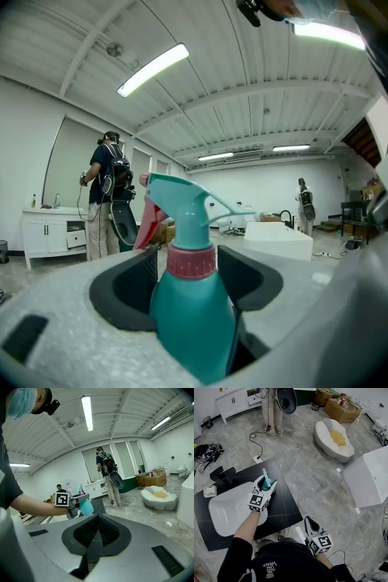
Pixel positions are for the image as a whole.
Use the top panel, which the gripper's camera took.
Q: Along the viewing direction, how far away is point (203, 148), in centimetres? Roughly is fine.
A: around 360 centimetres
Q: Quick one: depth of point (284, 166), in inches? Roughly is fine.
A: around 141 inches
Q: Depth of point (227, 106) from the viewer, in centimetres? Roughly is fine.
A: around 199 centimetres
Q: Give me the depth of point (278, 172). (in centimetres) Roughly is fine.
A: around 368 centimetres
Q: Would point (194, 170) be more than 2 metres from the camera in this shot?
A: yes
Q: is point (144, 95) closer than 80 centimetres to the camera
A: no
